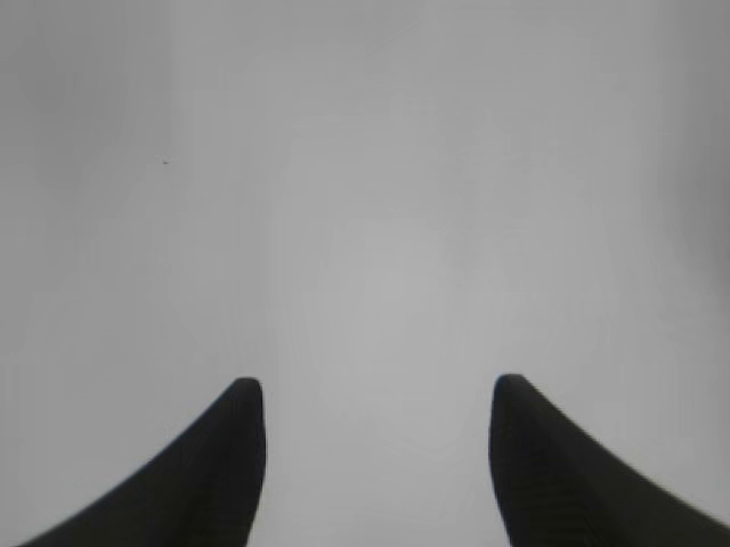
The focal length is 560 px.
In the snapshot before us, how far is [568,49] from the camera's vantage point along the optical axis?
0.911 feet

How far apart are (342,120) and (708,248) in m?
0.20

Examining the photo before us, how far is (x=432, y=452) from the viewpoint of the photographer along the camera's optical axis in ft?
1.07

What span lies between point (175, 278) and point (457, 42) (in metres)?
0.20

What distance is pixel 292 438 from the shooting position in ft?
1.09

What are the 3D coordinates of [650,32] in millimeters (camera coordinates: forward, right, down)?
(273, 138, -107)

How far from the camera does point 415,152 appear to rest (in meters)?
0.29

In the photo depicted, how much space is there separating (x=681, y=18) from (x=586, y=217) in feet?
0.34

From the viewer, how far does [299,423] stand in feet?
1.09

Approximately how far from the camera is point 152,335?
0.33 metres

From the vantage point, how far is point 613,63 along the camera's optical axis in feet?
0.91

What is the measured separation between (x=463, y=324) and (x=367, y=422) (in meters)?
0.08

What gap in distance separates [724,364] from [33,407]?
1.306ft

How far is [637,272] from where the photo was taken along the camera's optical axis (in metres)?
0.29

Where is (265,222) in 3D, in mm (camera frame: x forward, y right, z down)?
(309, -55, -18)

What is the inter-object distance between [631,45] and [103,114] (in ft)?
0.90

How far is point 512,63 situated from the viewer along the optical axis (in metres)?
0.28

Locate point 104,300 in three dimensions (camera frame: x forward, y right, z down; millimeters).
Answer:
(327, -151, 26)
